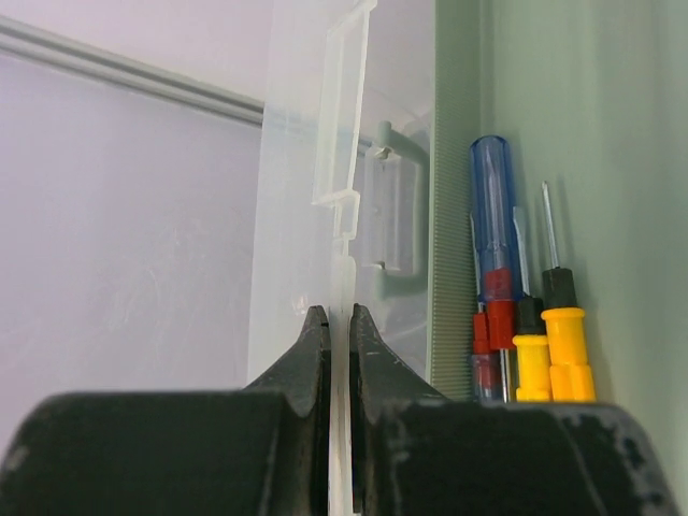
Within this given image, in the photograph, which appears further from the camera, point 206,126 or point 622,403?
point 206,126

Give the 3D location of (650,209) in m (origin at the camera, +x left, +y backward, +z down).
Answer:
(-0.178, -0.247, -0.030)

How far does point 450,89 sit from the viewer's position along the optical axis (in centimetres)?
36.0

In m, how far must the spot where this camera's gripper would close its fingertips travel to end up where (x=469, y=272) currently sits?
0.216

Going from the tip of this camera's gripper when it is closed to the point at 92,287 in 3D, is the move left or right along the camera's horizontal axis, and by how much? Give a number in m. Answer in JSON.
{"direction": "left", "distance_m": 0.315}

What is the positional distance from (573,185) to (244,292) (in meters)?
0.463

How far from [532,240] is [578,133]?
0.255 ft

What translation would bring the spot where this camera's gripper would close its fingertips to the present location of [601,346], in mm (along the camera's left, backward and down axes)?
(-154, -104, 34)

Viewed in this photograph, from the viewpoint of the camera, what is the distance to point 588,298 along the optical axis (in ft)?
0.867

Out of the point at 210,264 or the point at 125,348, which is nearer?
the point at 125,348

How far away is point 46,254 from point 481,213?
0.489 m

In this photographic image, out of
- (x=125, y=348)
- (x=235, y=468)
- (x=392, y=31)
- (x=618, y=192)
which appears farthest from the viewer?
(x=125, y=348)

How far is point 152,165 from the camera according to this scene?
565mm

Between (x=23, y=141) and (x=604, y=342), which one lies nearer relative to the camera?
(x=604, y=342)

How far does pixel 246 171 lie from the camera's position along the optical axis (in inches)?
25.00

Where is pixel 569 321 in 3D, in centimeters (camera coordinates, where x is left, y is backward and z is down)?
(-13.5, -25.9, 3.9)

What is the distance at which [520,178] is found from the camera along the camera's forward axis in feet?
1.049

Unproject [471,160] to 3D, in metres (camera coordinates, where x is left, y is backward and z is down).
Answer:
(-0.101, -0.352, -0.083)

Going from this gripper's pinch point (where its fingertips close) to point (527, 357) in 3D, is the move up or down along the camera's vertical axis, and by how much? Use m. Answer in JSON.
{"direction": "down", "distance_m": 0.044}

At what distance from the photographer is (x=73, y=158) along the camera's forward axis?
1.693 feet

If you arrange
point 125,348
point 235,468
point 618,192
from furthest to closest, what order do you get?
point 125,348, point 618,192, point 235,468

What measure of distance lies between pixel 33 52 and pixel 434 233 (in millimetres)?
522

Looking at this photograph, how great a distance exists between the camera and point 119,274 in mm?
532

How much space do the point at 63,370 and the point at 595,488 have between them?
1.943 ft

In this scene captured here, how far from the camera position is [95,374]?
50.6 cm

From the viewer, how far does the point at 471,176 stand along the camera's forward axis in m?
0.350

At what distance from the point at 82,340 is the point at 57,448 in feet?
1.857
